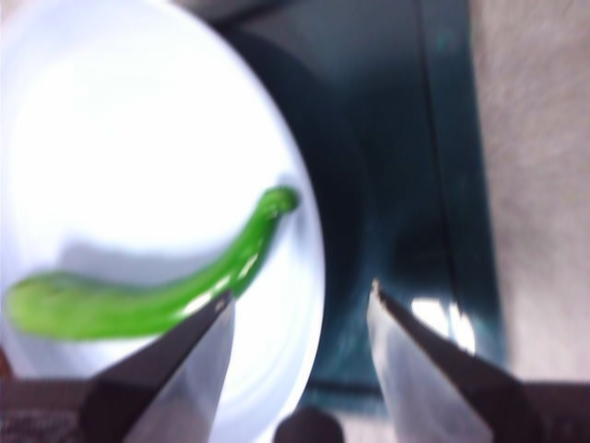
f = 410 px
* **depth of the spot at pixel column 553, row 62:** 11.8 cm
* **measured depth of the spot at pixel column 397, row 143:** 14.0 cm
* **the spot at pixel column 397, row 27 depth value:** 13.2 cm
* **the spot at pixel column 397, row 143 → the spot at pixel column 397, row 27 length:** 3.6 cm
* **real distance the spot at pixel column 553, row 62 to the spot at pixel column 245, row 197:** 11.1 cm
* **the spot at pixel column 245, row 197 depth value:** 16.6 cm
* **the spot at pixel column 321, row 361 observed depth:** 17.2 cm
